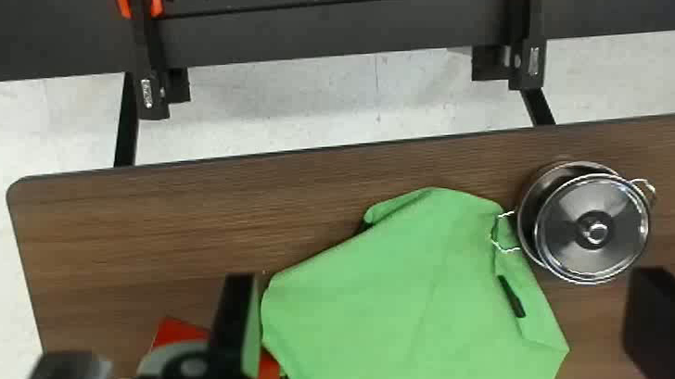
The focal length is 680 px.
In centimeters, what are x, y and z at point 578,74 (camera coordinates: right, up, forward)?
(44.6, 21.3, 128.0)

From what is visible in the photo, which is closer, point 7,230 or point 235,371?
point 235,371

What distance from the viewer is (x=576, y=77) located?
1280mm

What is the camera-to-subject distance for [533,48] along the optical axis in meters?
0.503

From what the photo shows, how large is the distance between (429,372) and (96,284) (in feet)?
1.070

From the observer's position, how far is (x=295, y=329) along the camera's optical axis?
2.078 ft

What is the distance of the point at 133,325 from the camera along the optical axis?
2.061 ft

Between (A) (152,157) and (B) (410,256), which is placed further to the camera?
(A) (152,157)

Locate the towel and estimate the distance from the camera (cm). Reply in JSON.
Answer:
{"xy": [417, 312], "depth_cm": 63.9}

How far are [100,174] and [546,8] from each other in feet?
1.289

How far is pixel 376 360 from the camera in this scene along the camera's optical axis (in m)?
0.651

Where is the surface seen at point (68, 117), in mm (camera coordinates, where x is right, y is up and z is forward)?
(-513, 137, 1299)

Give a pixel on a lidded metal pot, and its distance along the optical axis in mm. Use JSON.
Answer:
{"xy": [588, 231], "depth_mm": 578}

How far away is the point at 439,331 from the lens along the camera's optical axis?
645 millimetres

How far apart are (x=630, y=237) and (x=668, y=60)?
0.838 metres

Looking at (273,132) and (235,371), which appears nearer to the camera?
(235,371)

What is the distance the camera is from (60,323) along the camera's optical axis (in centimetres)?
62.6

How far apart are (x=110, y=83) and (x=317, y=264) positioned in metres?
0.826

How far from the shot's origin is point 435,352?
652mm
